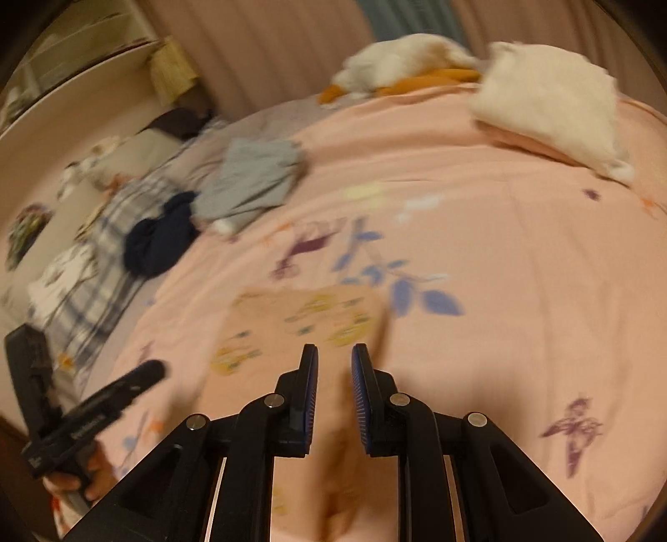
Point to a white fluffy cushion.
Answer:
[545, 100]

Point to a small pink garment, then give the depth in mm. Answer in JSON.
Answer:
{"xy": [309, 317], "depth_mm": 225}

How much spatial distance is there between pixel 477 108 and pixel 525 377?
392 mm

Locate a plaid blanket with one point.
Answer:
(95, 270)

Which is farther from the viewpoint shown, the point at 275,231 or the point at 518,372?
the point at 275,231

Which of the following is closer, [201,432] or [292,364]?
[201,432]

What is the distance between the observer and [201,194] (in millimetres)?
554

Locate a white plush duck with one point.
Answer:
(399,62)

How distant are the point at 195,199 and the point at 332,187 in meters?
0.36

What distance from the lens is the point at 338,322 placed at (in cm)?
20.4

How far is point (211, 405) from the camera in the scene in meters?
0.20

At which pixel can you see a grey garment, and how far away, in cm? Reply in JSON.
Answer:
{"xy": [258, 179], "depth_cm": 50.4}

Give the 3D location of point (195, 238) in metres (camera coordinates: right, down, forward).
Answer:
(-0.334, -0.116, 0.555)

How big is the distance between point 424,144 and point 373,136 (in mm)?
100

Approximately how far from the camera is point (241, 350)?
227mm

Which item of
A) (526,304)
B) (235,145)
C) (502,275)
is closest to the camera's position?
(526,304)

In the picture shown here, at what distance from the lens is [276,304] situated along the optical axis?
26.0 cm

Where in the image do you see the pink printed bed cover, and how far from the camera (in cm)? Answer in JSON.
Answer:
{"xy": [521, 292], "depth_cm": 17.8}

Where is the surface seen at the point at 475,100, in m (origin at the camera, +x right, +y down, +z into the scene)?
(0.229, -0.299, 0.285)

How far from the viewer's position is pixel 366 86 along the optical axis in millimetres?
647

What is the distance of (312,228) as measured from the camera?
0.38m

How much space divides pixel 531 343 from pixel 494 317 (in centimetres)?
3.9

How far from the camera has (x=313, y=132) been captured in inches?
19.87
